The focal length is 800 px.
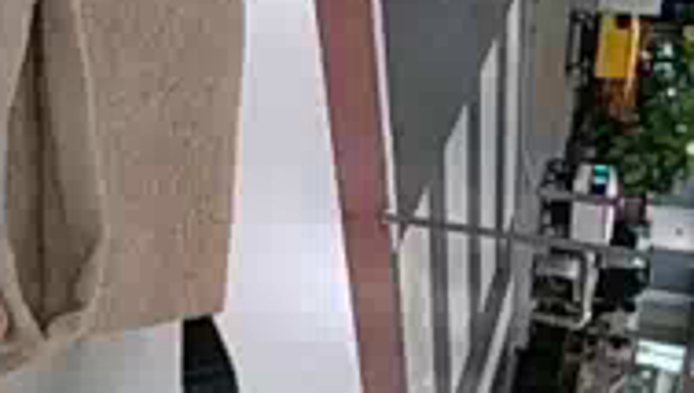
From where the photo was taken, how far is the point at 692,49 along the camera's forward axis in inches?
435.95

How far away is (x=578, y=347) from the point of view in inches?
368.00

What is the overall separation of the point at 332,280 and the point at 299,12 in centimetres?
26.6

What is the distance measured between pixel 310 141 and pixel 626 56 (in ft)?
31.013

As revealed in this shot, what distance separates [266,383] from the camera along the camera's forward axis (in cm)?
64.6

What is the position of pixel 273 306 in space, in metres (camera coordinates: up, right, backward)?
(-0.088, -0.061, -0.635)

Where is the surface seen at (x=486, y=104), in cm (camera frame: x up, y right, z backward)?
(64.6, 95.5, -572.8)

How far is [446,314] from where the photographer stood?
5432mm

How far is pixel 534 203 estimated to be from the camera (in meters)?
8.220

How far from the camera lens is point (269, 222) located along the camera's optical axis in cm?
60.6

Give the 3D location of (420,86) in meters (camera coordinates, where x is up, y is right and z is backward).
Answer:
(0.578, 0.368, -4.240)

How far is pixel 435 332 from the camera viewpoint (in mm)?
5206

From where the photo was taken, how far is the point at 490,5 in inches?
217.35

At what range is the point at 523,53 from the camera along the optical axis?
22.611 ft

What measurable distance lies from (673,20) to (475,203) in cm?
682.6

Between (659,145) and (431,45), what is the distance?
713.2cm
